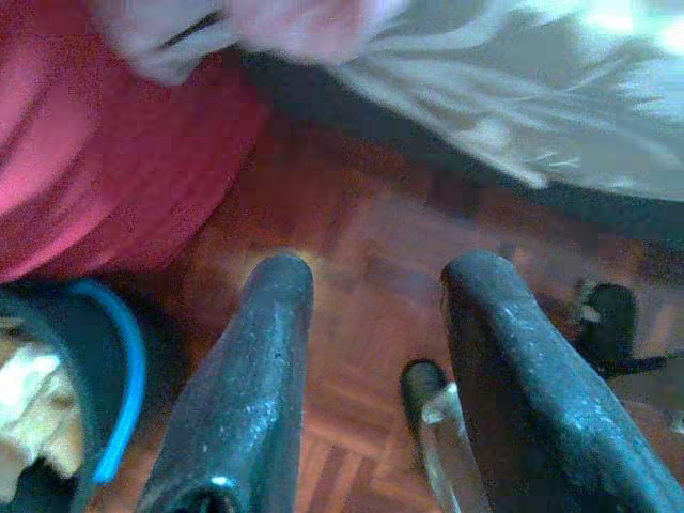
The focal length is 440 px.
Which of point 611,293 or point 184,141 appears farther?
point 611,293

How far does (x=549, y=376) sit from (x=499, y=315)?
0.046 ft

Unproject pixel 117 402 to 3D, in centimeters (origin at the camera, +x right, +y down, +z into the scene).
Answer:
(-20.8, 13.1, 39.0)

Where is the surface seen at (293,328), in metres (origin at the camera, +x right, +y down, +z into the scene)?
(-0.009, 0.012, 0.072)

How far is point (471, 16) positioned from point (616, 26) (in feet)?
0.256

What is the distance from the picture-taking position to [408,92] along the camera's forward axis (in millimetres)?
346

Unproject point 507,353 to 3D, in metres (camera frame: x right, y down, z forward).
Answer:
(0.025, 0.015, 0.066)

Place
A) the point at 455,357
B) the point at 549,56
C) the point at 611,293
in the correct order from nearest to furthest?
the point at 455,357 < the point at 549,56 < the point at 611,293

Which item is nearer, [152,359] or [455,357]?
[455,357]

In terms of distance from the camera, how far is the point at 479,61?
0.929ft

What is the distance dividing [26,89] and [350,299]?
45.7 cm

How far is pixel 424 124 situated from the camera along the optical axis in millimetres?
392

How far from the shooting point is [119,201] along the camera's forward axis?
380 mm

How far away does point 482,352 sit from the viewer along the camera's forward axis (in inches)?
2.97

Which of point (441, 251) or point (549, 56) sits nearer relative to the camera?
point (549, 56)

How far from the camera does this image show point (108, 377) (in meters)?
0.385

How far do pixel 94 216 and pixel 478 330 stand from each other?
0.372m

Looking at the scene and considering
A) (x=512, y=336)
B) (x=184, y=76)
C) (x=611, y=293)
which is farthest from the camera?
(x=611, y=293)

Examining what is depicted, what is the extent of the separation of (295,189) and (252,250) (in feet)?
0.358

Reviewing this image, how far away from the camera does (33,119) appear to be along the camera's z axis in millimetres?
263

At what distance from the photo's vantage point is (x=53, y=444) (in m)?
0.442

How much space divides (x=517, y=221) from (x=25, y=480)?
674 millimetres

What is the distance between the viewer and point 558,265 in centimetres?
61.8
